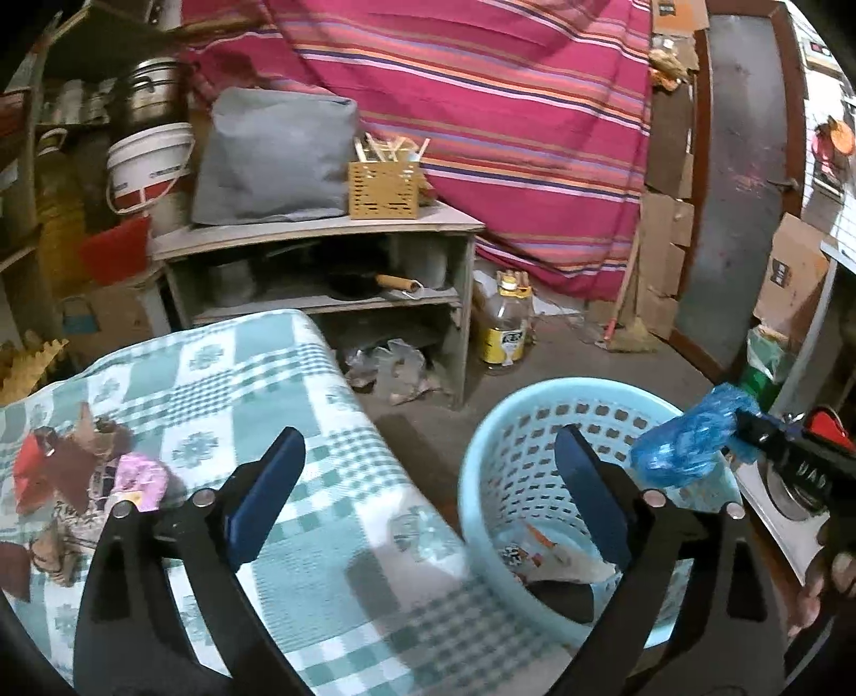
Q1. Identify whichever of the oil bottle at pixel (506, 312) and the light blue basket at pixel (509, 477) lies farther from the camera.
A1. oil bottle

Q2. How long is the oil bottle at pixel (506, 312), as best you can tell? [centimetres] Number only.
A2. 34.8

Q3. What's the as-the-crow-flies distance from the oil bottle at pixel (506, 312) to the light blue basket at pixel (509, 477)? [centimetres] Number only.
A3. 80.9

